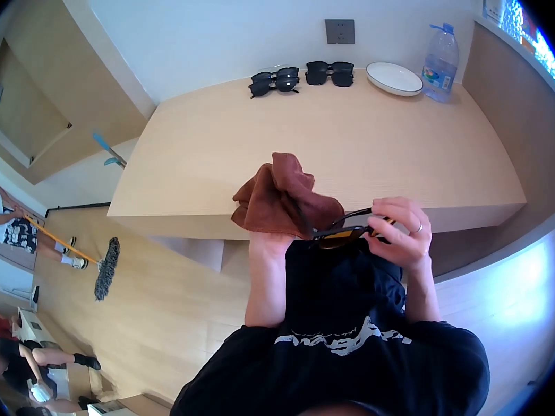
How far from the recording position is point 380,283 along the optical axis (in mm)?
436

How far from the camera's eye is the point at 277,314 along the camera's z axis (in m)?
0.341

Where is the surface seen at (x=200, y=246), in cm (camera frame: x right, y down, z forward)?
(-31.6, 16.0, 82.9)

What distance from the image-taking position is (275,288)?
0.317m

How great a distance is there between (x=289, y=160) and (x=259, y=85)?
40.8 cm

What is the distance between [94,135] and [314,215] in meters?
0.874

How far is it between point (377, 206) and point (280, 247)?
13.8 cm

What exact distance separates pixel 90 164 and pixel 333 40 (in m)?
1.526

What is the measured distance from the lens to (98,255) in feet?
4.311

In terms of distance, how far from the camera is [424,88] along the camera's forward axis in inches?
16.75

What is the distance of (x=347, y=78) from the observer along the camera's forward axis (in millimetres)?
493

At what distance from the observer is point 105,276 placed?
114.9cm

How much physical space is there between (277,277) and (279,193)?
0.413 ft

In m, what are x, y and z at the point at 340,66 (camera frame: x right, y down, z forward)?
(0.192, -0.411, 0.502)

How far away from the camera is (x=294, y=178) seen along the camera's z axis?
241mm

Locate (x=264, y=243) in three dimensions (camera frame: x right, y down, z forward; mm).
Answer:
(-17, 48, 284)

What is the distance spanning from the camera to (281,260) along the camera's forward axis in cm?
30.1
